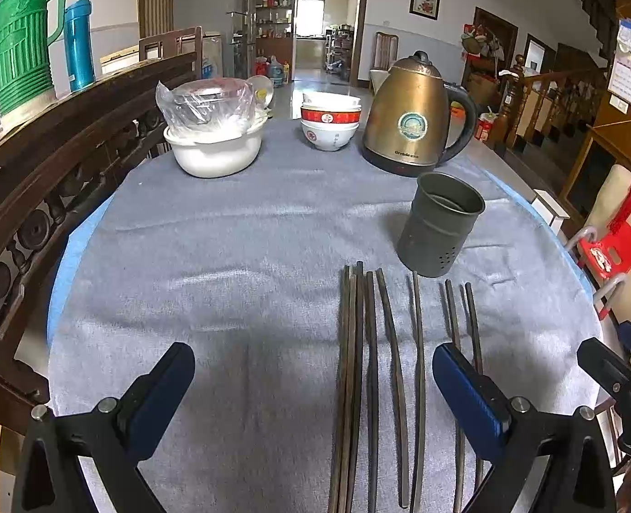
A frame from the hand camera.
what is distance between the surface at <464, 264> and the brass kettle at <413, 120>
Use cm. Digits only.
27
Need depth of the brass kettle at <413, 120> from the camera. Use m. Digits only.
0.44
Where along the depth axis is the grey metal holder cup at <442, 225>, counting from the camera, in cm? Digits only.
27
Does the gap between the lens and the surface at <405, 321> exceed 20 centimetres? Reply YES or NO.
YES.
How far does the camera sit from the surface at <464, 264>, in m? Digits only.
0.36
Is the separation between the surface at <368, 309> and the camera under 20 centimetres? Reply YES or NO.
NO.
